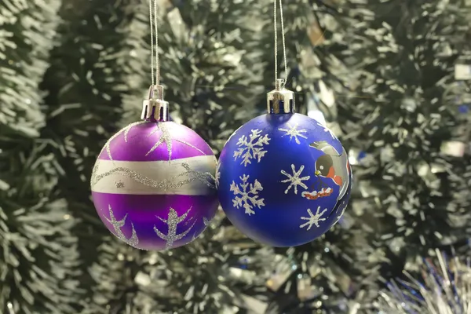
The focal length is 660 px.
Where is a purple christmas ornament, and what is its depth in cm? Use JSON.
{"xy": [155, 180], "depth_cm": 29.8}
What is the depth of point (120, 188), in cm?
30.1
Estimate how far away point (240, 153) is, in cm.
29.9
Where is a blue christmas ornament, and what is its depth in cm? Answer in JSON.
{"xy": [283, 176], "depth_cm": 28.7}
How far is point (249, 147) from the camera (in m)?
0.30
